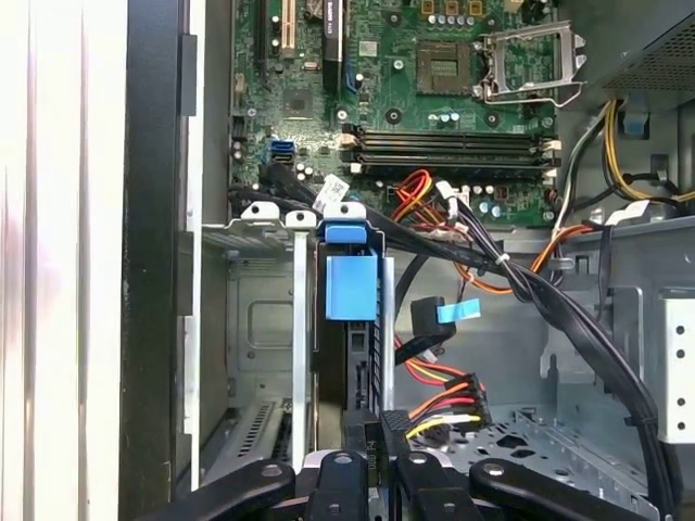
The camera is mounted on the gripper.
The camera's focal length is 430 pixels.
Q: Is the disk @ x=354, y=288 nearer than 10 cm to the camera or not?
1: No
2: Yes
A: 1
Q: Give the depth of the point at x=567, y=220 relative to the camera.
1: 5.6 cm
2: 18.3 cm
3: 33.0 cm
4: 10.1 cm
A: 3
Q: Okay, how far behind the point at x=379, y=380 does the point at x=321, y=102 sit?
1: 3.5 cm
2: 5.5 cm
3: 8.6 cm
4: 13.4 cm
A: 4
Q: For this image, determine the depth of the point at x=383, y=288.
1: 39.9 cm
2: 18.7 cm
A: 2
Q: Guess how far the point at x=161, y=353 is from the lens.
1: 7.5 cm
2: 32.5 cm
3: 15.6 cm
4: 67.8 cm
A: 3
